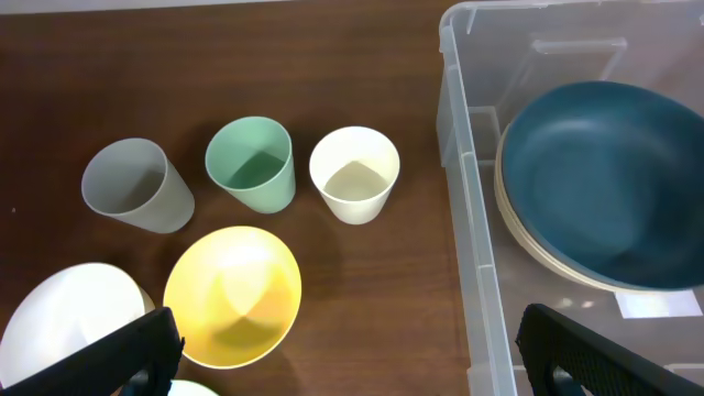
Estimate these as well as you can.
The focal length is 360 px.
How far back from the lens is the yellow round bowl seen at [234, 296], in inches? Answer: 13.6
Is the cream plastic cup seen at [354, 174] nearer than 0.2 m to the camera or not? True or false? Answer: false
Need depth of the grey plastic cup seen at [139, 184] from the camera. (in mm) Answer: 361
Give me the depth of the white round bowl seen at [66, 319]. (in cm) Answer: 33.3
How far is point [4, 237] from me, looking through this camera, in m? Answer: 0.384
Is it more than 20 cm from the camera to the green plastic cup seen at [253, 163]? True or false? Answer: true
